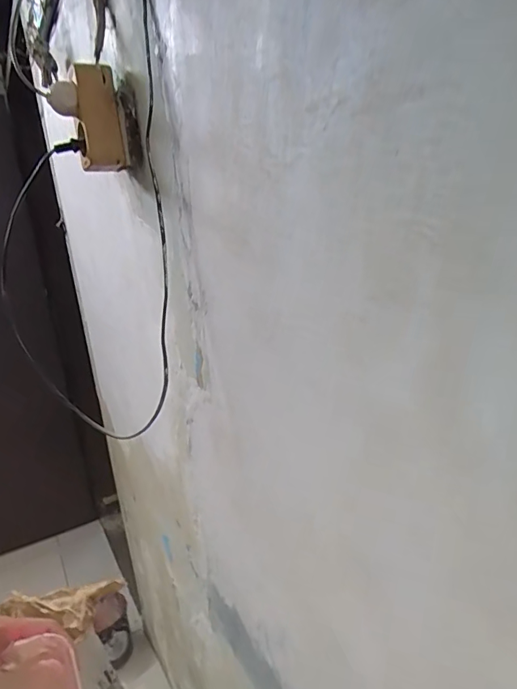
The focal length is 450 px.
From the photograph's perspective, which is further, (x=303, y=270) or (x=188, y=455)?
(x=188, y=455)

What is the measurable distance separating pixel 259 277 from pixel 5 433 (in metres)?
2.305

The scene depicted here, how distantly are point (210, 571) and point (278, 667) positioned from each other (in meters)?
0.190

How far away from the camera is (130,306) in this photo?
0.721 meters

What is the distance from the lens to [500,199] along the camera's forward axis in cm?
21.2

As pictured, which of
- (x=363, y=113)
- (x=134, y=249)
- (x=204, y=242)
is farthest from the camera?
(x=134, y=249)

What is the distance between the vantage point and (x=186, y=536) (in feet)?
2.480

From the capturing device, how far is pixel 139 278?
2.090 ft

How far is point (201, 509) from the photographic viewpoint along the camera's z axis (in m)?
0.652

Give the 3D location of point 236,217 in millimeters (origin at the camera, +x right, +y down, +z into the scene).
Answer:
(-18, -102, 367)

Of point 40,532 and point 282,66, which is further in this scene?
point 40,532

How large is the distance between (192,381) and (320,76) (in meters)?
0.366

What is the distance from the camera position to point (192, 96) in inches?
15.37

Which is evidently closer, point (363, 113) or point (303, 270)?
point (363, 113)

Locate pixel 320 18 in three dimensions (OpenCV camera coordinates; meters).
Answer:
(0.035, -0.184, 0.255)

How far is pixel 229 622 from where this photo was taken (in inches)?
26.07

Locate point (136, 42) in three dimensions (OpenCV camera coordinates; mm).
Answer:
(-122, -303, 454)

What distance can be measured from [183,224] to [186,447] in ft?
1.041

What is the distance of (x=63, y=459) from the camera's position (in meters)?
2.195

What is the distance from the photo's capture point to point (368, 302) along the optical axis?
26.7cm

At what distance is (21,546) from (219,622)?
166.7 cm

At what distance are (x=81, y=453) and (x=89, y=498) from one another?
0.727 feet

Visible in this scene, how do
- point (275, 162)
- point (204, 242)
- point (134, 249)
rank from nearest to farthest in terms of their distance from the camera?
point (275, 162)
point (204, 242)
point (134, 249)
